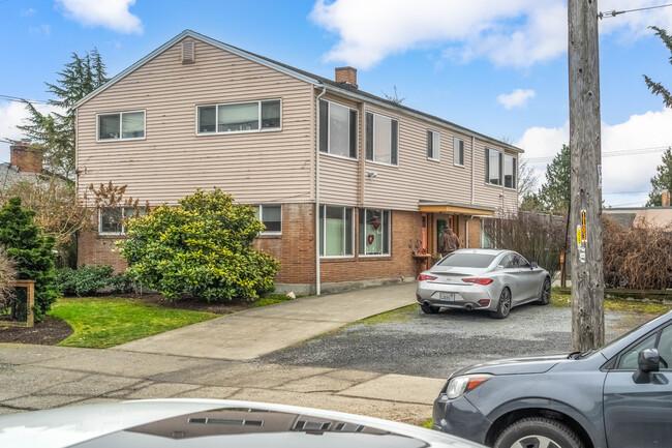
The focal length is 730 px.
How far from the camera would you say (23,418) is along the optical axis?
2520 mm

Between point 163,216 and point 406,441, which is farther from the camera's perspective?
point 163,216

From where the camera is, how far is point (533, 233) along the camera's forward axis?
22.9m

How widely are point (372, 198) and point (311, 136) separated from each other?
11.9 ft

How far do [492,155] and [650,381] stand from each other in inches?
1099

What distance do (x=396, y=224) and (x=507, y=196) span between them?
35.9 ft

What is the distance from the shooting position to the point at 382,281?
77.0ft

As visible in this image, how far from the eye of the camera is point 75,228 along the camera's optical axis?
2256 centimetres

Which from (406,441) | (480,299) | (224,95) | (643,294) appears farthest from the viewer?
(224,95)

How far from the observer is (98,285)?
2045 cm

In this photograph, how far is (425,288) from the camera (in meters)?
15.9

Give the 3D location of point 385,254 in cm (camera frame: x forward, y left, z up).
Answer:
(2394, -162, -99)

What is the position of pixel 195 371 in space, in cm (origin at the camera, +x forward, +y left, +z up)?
(1114, 215, -227)

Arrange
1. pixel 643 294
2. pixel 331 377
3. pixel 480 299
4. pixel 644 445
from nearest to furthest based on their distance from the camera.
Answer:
pixel 644 445 < pixel 331 377 < pixel 480 299 < pixel 643 294

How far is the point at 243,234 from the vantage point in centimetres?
1862

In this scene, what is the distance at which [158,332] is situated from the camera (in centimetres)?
1485

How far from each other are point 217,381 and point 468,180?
68.8ft

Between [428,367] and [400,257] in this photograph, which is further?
[400,257]

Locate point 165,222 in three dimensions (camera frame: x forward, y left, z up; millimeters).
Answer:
(18344, 4291, 26)

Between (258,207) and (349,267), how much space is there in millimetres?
3305

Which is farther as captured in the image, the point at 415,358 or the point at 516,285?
the point at 516,285

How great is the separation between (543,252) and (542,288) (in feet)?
16.8

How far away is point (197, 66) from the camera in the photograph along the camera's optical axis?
2209 cm
